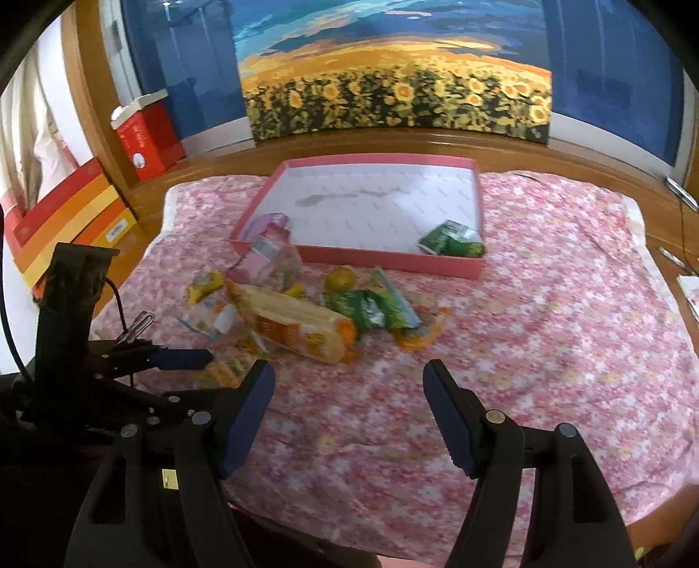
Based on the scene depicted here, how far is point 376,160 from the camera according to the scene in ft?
1.113

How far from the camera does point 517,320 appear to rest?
0.633 ft

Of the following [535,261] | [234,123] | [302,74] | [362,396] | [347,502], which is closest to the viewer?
[347,502]

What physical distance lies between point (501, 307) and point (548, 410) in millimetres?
97

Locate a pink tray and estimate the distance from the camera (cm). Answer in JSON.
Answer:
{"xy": [380, 257], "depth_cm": 24.2}

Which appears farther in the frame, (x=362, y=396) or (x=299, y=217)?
(x=299, y=217)

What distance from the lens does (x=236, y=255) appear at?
0.312 meters

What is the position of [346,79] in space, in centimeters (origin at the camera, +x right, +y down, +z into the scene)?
(-0.6, -31.6, 30.5)

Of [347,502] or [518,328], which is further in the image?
[518,328]

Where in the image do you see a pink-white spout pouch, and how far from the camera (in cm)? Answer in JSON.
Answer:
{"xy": [267, 257], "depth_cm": 19.9}

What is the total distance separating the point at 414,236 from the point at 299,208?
0.159 metres

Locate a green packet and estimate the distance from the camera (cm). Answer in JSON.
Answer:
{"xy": [452, 240], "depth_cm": 21.8}

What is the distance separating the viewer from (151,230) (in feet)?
1.932

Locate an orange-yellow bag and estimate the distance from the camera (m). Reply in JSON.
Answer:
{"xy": [292, 326], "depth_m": 0.172}

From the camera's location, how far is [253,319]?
184mm

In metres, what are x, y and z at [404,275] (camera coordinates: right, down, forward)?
(0.051, -0.017, 0.247)

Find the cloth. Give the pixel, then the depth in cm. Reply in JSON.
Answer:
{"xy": [546, 327], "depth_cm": 18.1}

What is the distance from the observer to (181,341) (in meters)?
0.237

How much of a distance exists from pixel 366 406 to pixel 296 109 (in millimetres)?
431

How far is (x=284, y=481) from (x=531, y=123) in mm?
484

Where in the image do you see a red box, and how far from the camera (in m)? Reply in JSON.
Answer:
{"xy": [148, 140], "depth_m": 0.431}

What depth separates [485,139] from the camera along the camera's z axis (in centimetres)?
29.2

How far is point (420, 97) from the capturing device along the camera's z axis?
29.6 cm
